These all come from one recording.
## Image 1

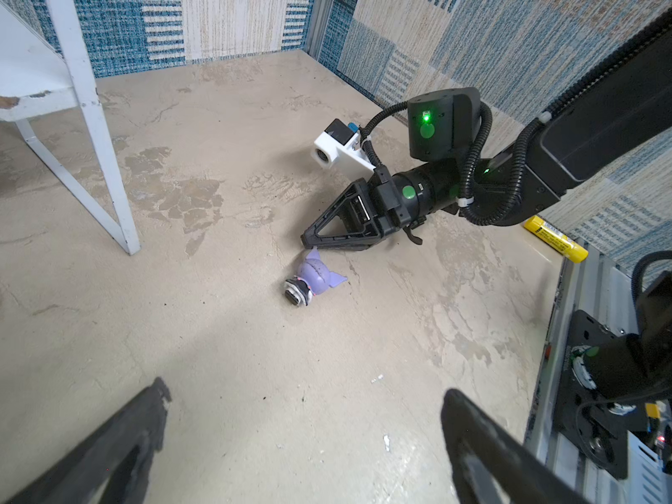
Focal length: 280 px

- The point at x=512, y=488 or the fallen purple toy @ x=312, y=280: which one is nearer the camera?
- the point at x=512, y=488
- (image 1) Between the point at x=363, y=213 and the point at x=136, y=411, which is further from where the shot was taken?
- the point at x=363, y=213
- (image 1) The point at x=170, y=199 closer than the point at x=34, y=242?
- no
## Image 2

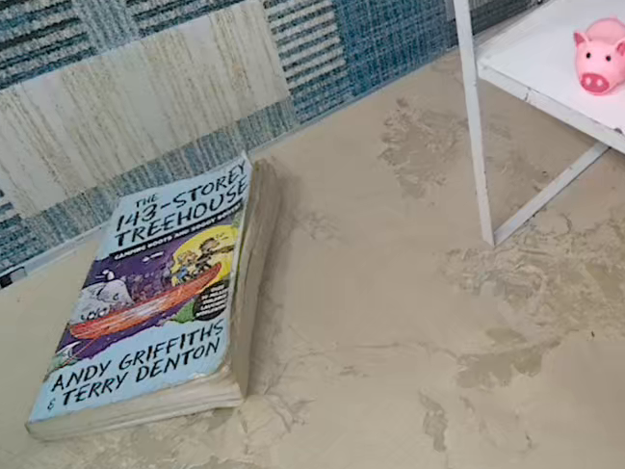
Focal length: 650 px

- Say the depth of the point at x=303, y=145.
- approx. 25.6 inches
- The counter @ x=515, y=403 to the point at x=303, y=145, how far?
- approx. 12.9 inches
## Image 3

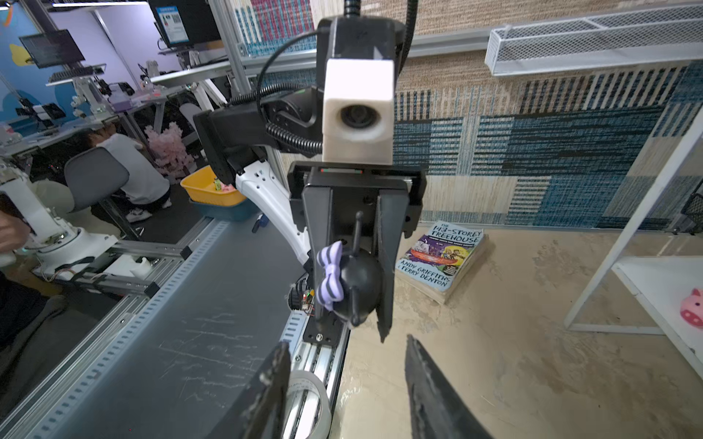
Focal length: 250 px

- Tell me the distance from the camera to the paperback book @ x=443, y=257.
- approx. 21.7 inches
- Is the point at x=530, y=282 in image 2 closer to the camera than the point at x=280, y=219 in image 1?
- no
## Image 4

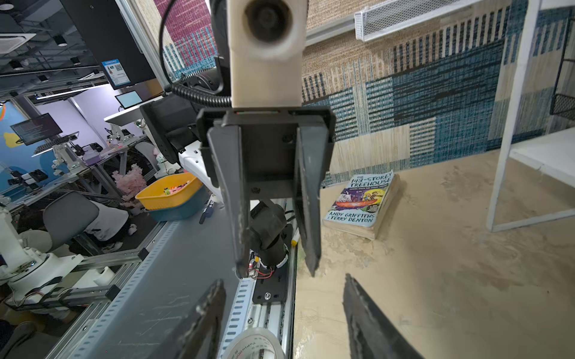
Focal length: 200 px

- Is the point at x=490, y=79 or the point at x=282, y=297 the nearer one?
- the point at x=282, y=297
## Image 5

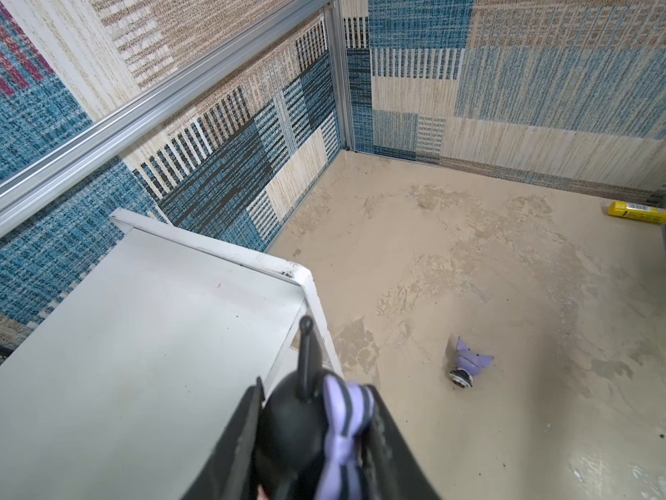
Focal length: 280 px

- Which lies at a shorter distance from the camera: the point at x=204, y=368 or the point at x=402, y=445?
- the point at x=402, y=445
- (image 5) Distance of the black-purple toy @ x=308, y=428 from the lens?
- approx. 3.0 inches
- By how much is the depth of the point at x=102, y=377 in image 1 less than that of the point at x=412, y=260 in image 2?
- 12.1 inches
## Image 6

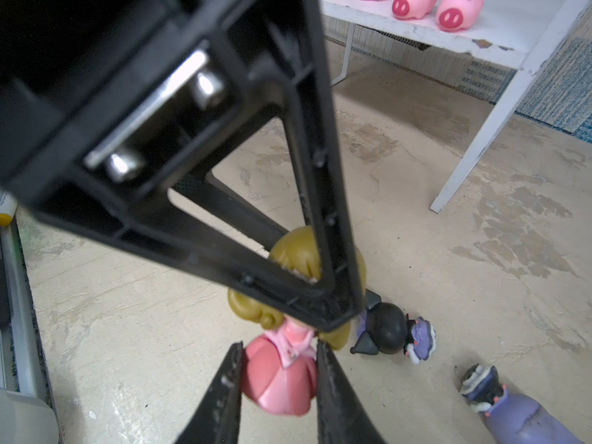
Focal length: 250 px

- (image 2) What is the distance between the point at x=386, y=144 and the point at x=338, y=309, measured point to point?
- approx. 7.0 inches
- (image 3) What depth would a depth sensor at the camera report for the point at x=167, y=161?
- approx. 108.2 inches
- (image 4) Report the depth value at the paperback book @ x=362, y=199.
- approx. 20.2 inches
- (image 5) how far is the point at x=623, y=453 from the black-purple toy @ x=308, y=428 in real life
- approx. 20.8 inches
